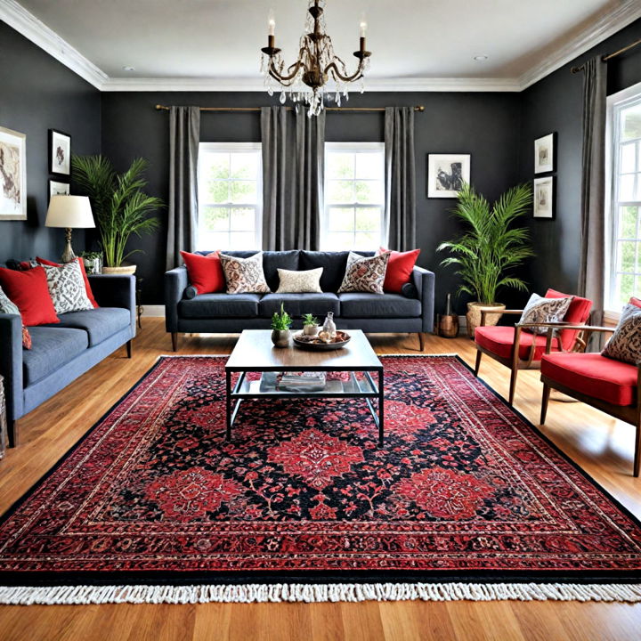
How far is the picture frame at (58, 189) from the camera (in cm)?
601.2
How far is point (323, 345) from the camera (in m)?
3.814
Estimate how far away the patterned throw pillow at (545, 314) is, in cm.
426.2
